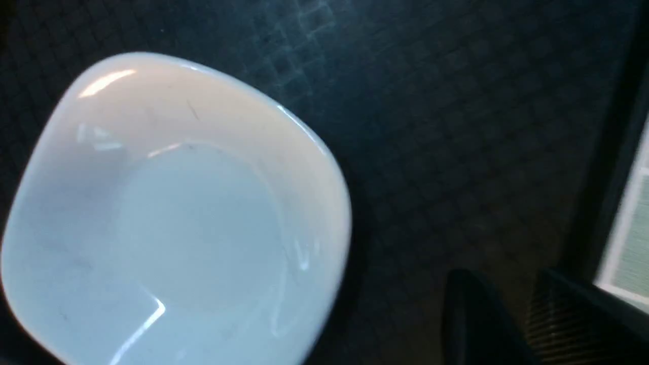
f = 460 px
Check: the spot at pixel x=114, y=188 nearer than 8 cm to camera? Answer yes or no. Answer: No.
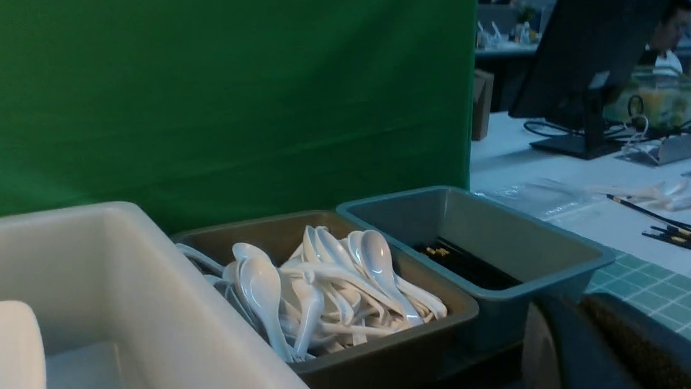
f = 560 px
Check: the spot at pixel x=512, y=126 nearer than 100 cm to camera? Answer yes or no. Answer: No.
